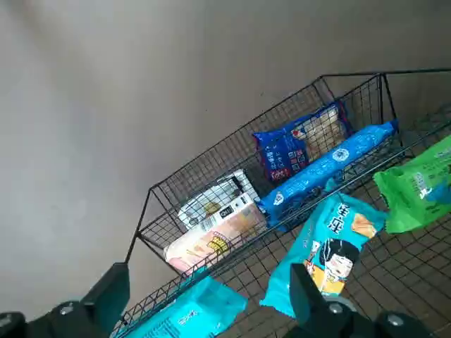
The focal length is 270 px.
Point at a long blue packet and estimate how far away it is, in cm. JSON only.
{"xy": [287, 196], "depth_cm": 38.3}
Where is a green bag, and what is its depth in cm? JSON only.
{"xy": [416, 188], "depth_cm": 20.2}
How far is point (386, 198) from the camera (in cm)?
21.5
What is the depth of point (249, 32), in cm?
56.2
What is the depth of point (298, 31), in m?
0.561
